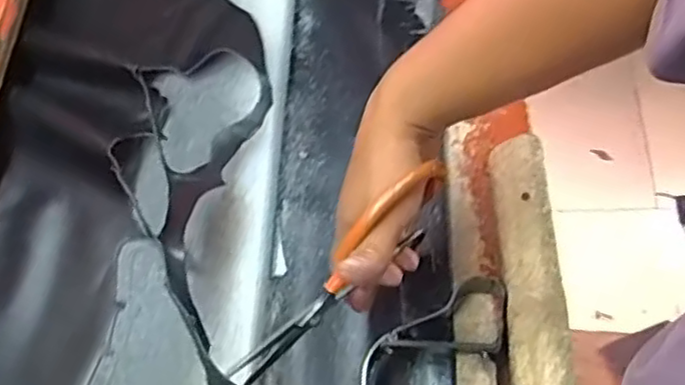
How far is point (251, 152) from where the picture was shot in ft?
1.958

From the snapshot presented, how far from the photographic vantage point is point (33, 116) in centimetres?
58.9

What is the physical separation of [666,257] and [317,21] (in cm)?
115.7

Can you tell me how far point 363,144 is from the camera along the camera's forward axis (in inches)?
16.80

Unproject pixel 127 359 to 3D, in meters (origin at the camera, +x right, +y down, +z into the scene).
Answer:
(-0.160, 0.125, 0.513)

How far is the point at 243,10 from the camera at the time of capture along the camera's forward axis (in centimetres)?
67.7

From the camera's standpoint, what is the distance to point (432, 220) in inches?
21.80

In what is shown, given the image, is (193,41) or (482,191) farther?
(193,41)

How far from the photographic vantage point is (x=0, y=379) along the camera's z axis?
20.45 inches

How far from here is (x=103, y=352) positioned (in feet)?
1.694

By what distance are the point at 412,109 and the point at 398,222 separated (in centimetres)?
6.9

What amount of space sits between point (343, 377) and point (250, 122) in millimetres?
224

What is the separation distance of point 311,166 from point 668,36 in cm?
34.2

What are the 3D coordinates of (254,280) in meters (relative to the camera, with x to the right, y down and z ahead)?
(-0.068, 0.068, 0.535)

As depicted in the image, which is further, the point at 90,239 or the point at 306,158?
the point at 306,158

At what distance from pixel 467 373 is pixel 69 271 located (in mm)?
327

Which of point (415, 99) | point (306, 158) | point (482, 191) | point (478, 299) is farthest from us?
point (306, 158)

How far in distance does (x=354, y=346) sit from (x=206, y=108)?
0.824ft

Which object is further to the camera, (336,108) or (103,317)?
(336,108)

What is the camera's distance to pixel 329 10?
2.315 ft

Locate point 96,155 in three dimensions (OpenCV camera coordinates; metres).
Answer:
(-0.196, -0.029, 0.558)

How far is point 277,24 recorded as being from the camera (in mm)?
677

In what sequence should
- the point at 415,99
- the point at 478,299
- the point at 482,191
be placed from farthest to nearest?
the point at 482,191
the point at 478,299
the point at 415,99
